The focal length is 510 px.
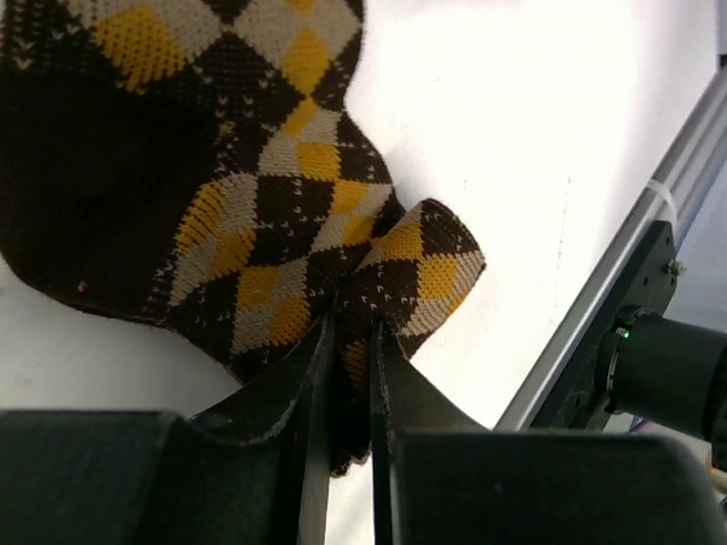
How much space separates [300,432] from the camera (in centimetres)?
8.2

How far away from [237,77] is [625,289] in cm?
28.1

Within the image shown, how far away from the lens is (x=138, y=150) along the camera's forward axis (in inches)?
4.13

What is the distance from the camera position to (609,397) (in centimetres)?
29.9

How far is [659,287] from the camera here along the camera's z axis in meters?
0.348

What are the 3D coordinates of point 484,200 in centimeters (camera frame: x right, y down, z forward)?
(5.1, -3.0, 21.1)

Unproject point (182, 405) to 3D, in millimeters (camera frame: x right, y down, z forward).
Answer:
(-49, 36, 138)

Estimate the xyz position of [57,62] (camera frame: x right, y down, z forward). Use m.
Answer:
(-0.055, -0.038, 0.090)

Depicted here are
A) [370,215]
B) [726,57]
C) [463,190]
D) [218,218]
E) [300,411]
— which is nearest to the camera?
[300,411]

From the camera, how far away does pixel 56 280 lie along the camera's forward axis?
0.327ft

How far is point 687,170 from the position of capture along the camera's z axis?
0.372 metres

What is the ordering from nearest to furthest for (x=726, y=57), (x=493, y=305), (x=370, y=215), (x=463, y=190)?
(x=370, y=215) < (x=463, y=190) < (x=493, y=305) < (x=726, y=57)

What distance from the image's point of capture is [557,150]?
243 millimetres

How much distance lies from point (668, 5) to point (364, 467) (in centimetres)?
32.1

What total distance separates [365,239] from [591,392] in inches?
8.45

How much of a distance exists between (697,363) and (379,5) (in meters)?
0.244

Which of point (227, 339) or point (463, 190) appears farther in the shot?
point (463, 190)

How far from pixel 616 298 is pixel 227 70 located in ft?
0.912

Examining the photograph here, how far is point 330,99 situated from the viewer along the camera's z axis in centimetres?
13.3

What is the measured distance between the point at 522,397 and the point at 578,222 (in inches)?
3.93

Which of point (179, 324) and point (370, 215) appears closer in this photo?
point (179, 324)

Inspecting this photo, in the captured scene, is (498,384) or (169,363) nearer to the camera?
(169,363)

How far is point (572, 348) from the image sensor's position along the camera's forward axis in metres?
0.292
